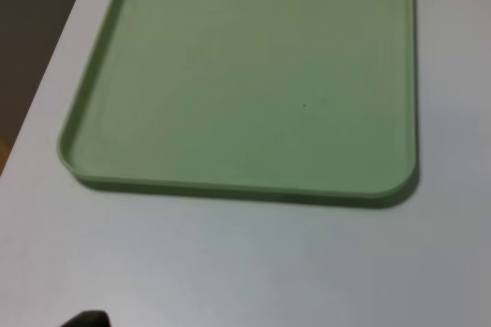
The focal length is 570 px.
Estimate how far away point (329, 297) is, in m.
0.331
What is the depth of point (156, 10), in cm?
44.9
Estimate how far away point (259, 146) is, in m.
0.383
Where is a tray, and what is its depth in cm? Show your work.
Location: (252, 82)
Edge pixels: (78, 93), (416, 93)
Apparent size = 416 - 78 = 338 px
Physical size ≈ 24.0 cm
Distance from the camera = focal length × physical size / apparent size = 570 × 24.0 / 338 = 40.5 cm
